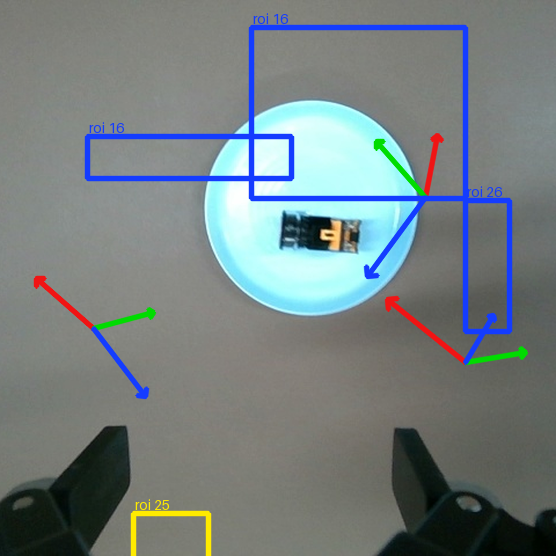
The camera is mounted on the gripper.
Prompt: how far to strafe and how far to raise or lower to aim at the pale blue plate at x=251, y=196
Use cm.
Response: Needs 2.3 centimeters left and 11.8 centimeters up to point at the pale blue plate at x=251, y=196.

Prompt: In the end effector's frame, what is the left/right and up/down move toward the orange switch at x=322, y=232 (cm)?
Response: Jog 3.8 centimeters right and 8.6 centimeters up.

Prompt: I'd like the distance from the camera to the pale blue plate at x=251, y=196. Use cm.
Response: I'd estimate 40.3 centimeters.

